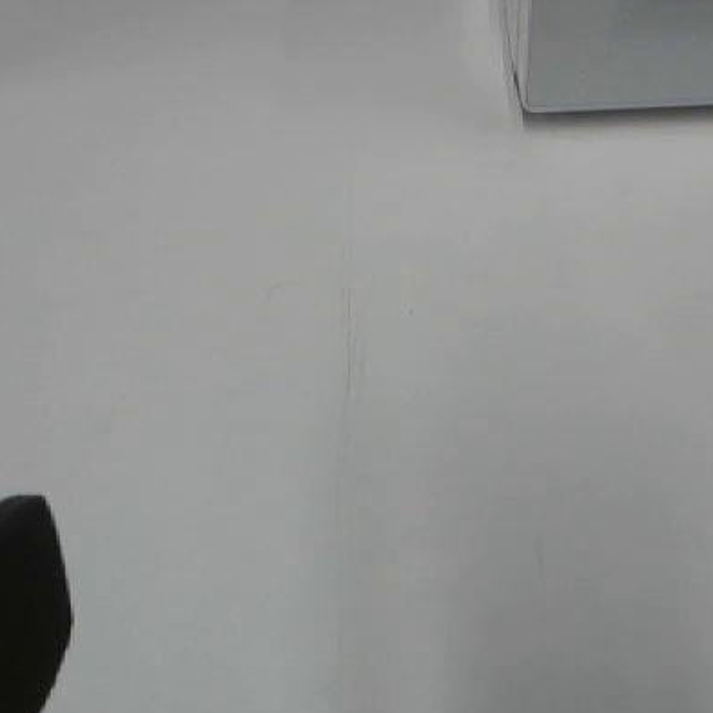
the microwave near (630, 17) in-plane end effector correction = 0.10 metres to the right and 0.06 metres up
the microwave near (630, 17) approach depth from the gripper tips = 0.35 metres
